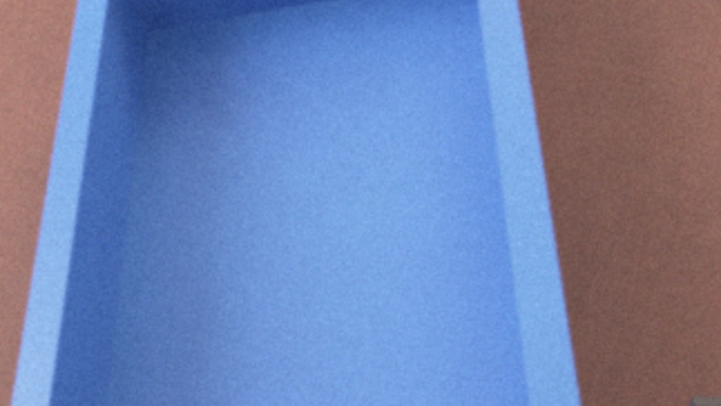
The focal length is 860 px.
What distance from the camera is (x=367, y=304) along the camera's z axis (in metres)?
0.176

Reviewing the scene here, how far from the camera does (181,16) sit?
0.703ft

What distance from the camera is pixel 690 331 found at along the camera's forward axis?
0.164 meters

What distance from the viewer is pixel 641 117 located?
0.183 m

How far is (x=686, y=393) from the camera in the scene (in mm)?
159

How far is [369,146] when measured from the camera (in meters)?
0.191

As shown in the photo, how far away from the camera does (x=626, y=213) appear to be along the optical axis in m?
0.175
